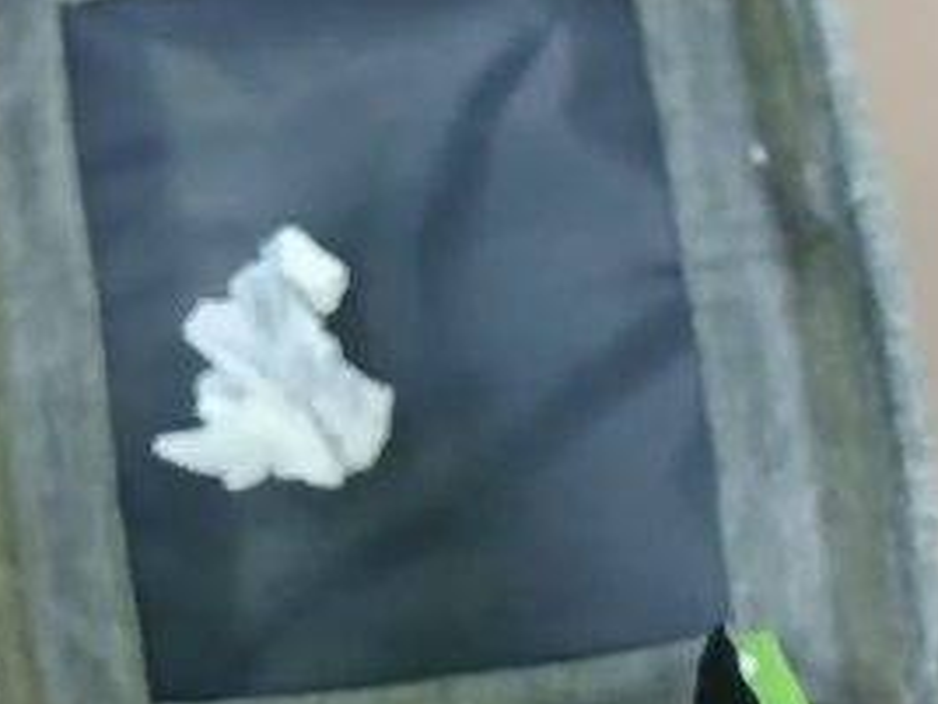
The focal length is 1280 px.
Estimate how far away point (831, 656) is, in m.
0.311
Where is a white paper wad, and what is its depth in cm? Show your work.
Position in the image: (281, 369)
Opposite edges: (258, 486), (320, 245)
Apparent size = sqrt((320 - 258)^2 + (486 - 245)^2) = 249 px
Actual size: about 6.6 cm
Depth = focal length * actual size / apparent size = 1280 * 6.6 / 249 = 33.9 cm
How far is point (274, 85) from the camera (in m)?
0.353
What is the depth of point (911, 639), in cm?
25.2
